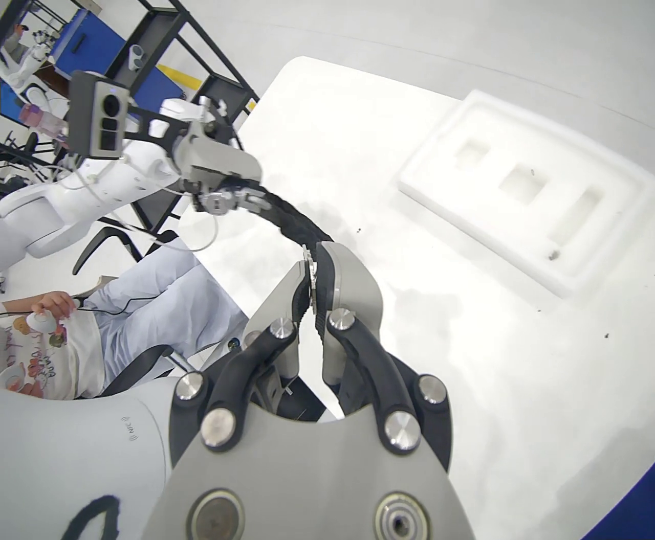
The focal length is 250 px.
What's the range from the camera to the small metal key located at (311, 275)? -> 117 millimeters
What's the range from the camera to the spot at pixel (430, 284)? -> 409 millimeters
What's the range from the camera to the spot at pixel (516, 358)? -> 339 millimeters
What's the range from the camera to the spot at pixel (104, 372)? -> 695 millimeters
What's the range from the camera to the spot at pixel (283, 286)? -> 110 millimeters
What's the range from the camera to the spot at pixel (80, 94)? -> 179 millimeters
